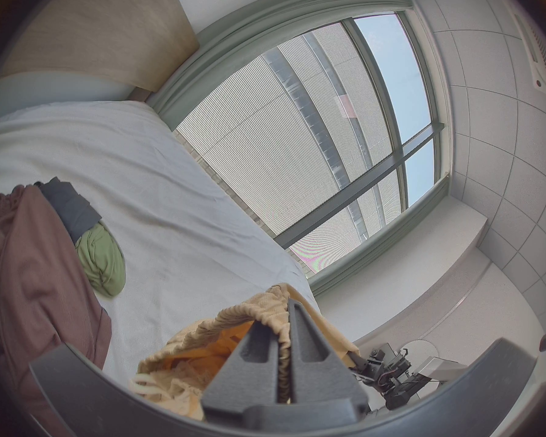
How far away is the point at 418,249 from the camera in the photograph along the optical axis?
163.5cm

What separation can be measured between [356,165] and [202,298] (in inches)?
64.83

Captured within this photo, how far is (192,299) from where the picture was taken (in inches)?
14.29

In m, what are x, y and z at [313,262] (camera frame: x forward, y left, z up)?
(1.838, -0.489, -0.529)

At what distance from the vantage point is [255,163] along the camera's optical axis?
1.21 m

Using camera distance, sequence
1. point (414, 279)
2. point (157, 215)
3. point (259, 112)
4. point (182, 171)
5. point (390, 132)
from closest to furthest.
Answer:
point (157, 215), point (182, 171), point (259, 112), point (390, 132), point (414, 279)

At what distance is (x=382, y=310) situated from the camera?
4.895 ft

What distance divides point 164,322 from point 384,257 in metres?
2.43

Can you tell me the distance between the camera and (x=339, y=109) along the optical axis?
1.10 m

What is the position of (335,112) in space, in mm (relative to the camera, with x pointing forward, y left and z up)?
(1111, -518, 891)

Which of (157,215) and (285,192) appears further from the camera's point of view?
(285,192)

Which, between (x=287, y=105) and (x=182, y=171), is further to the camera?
(x=287, y=105)

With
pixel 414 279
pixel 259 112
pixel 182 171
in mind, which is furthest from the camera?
pixel 414 279

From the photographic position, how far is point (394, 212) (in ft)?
5.98

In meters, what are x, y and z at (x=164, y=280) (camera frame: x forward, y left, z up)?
(0.329, 0.265, -0.150)

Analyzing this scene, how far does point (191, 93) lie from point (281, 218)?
1243mm

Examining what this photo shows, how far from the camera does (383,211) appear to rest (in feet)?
5.69

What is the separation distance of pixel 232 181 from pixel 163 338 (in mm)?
1144

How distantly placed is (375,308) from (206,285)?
80.59 inches

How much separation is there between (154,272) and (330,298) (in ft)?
7.20

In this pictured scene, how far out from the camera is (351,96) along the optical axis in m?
1.05

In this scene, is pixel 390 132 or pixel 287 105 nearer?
pixel 287 105

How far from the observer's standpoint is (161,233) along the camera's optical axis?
0.40 metres
